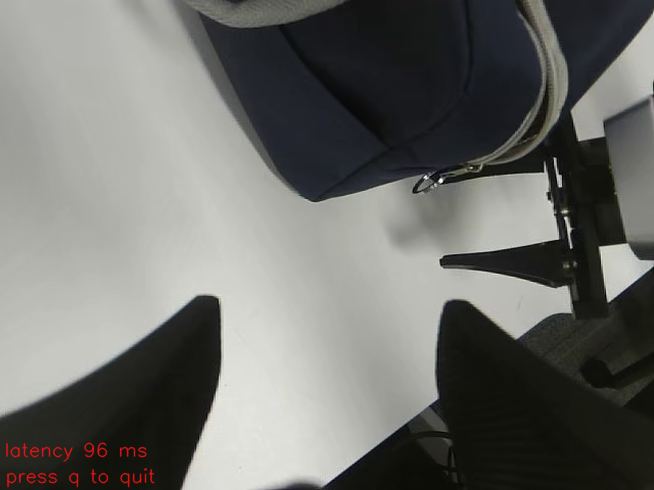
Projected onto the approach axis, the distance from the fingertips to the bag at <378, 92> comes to 126 mm.
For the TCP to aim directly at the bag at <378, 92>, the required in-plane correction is 19 mm to the right and 53 mm up.
